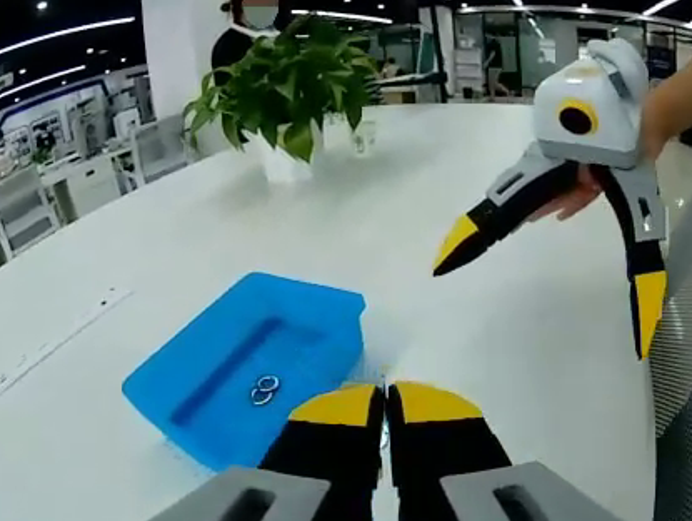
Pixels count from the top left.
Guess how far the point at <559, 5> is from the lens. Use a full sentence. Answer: Measured from the camera, the point at <559, 5> is 3792 millimetres away.
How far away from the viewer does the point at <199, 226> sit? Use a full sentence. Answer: From the viewpoint of this photo, the point at <199, 226> is 587 millimetres away.
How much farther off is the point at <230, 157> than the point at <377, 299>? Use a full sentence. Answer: The additional distance from the camera to the point at <230, 157>, beyond the point at <377, 299>, is 743 millimetres.
